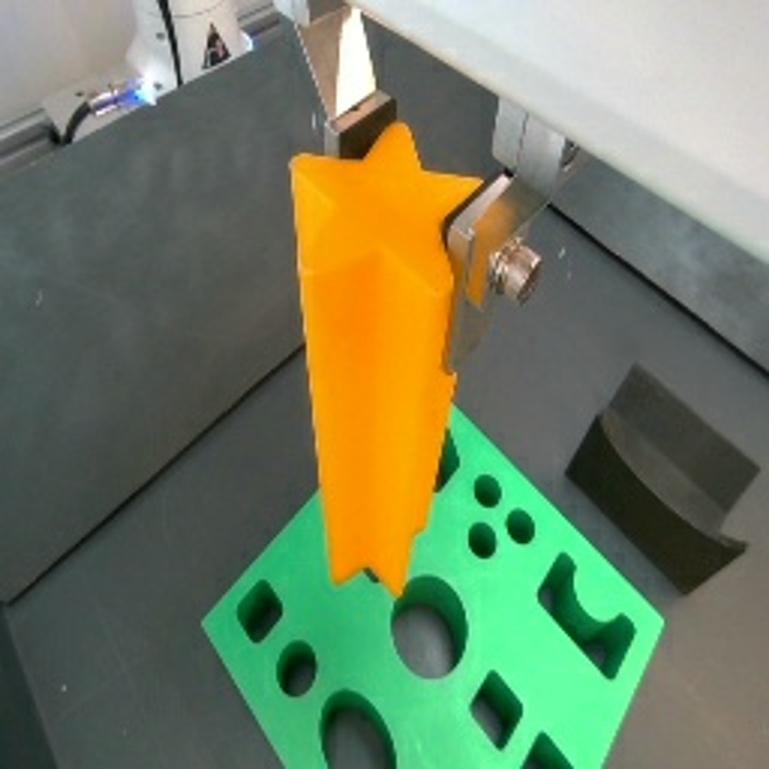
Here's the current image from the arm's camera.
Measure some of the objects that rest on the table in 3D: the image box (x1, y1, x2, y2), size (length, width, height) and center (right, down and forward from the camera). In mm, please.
1. black arch-shaped block: [568, 366, 757, 592], [119, 111, 63], [246, 53, 411] mm

